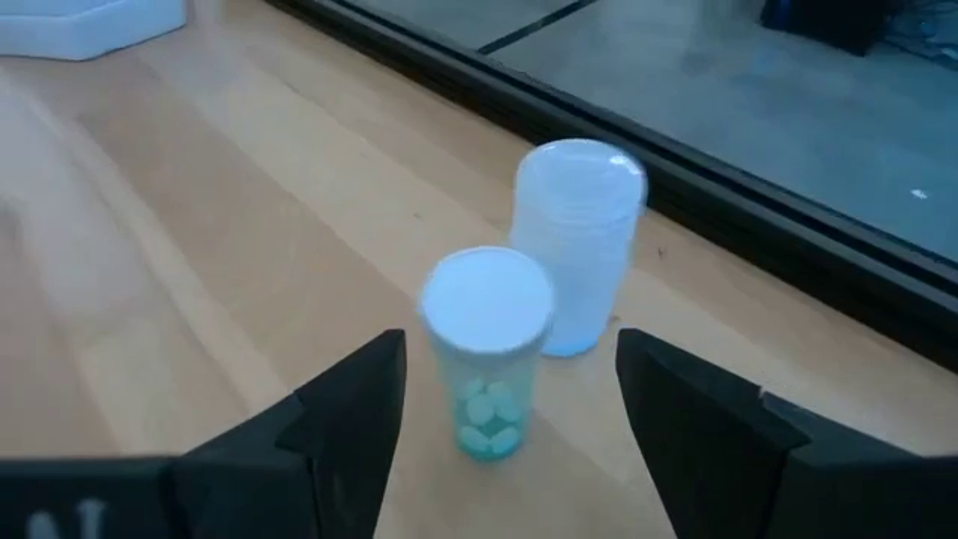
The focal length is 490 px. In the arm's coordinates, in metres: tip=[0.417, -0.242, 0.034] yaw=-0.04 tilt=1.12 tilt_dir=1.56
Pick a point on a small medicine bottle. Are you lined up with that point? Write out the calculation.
Small medicine bottle: pixel (485, 360)
Spot straight below the gripper: (523, 347)
Error right in the picture ≈ -0.009 m
Error up in the picture ≈ -0.011 m
Picture right, in the arm's axes = (cos(yaw), sin(yaw)) = (cos(-0.04), sin(-0.04)) = (0.999, -0.040)
Picture up, in the arm's axes = (-sin(yaw), cos(yaw)) = (0.040, 0.999)
Move = error right * picture right + error up * picture up = -0.009 * (0.999, -0.040) + (-0.011) * (0.040, 0.999) = (-0.009, -0.011) m
New position = tip + move = (0.417, -0.242) + (-0.009, -0.011) = (0.408, -0.253) m
Length of the move = sqrt((-0.009)^2 + (-0.011)^2) = 0.014 m
Lined up (within 0.02 m)? 0.014 < 0.02, so yes
